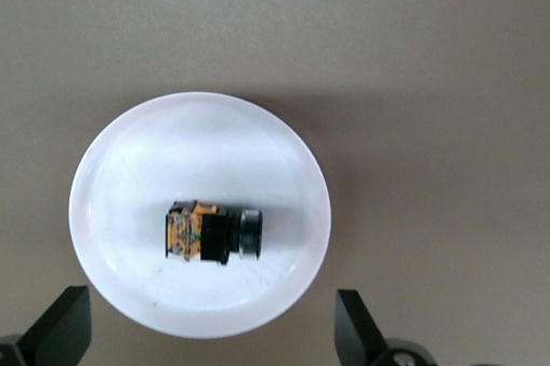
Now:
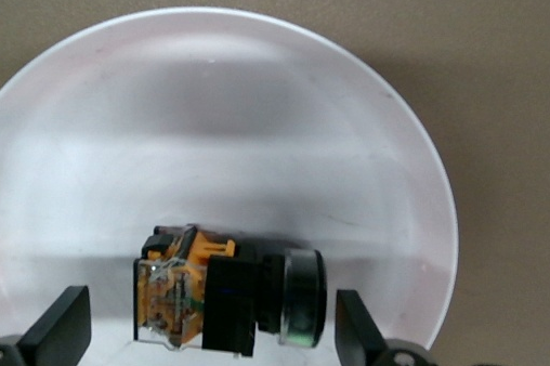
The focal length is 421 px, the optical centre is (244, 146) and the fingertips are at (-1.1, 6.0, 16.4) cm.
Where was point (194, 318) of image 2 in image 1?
[196, 244]
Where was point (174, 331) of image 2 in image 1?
[186, 252]
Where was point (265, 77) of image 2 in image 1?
[230, 121]
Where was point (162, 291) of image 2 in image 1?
[180, 230]
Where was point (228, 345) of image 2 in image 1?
[214, 257]
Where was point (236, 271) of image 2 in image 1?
[217, 220]
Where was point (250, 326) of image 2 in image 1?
[224, 247]
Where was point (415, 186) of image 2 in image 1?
[310, 177]
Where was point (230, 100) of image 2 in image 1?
[212, 133]
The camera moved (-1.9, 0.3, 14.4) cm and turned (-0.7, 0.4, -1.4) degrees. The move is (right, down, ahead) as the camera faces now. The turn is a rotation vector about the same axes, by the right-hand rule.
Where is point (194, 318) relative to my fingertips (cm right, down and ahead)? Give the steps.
Same point in image 1: (196, 244)
Lens distortion: small
With the camera's turn undone = (196, 244) rotated by (0.7, -0.4, 1.4) degrees = (191, 237)
Parallax in y = 237 − 318 = -81 px
Pixels from centre = 237 − 146 = 91 px
Depth = (focal length × move down − pixels from centre × move ahead) / parallax = (421 × 0.3 − 91 × 14.4) / (-81) = (126.3 − 1310.4) / (-81) = -1184.1 / (-81) = 14.6 cm
Right of the camera = (x − centre x) × depth / focal length = (194 − 244) × 14.6 / 421 = -1.7 cm
Down from the camera = (y − centre y) × depth / focal length = (318 − 146) × 14.6 / 421 = 6.0 cm
From the fingertips = (right, down, depth) − fingertips = (-1.7, 6.0, 14.6) − (-1.1, 6.0, 16.4) = (-0.6, 0.0, -1.8) cm
Between the fingers? yes
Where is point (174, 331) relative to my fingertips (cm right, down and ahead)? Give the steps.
Same point in image 1: (186, 252)
Lens distortion: small
With the camera's turn undone = (186, 252) rotated by (0.7, -0.4, 1.4) degrees = (181, 245)
Parallax in y = 245 − 331 = -86 px
Pixels from centre = 245 − 146 = 99 px
Depth = (focal length × move down − pixels from centre × move ahead) / parallax = (421 × 0.3 − 99 × 14.4) / (-86) = (126.3 − 1425.6) / (-86) = -1299.3 / (-86) = 15.1 cm
Right of the camera = (x − centre x) × depth / focal length = (174 − 244) × 15.1 / 421 = -2.5 cm
Down from the camera = (y − centre y) × depth / focal length = (331 − 146) × 15.1 / 421 = 6.6 cm
From the fingertips = (right, down, depth) − fingertips = (-2.5, 6.6, 15.1) − (-1.1, 6.0, 16.4) = (-1.4, 0.6, -1.3) cm
Between the fingers? yes
